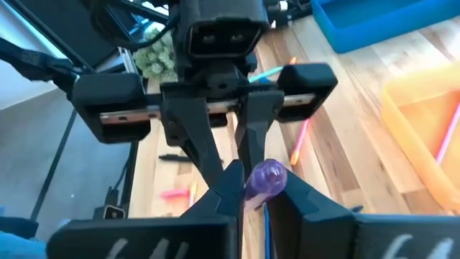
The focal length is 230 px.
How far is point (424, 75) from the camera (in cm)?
34.2
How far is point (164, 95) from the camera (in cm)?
15.4
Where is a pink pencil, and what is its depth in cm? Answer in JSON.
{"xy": [296, 152], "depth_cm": 39.4}
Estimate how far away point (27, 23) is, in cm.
217.1
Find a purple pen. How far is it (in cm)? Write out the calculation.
Position in the image: (266, 184)
Edges: (253, 169), (271, 197)
Size in the image = √((271 - 253)² + (197 - 169)²) = 33 px
Real size ≈ 1.2 cm
Depth = focal length · real size / size in the image = 230 · 1.2 / 33 = 8.4 cm
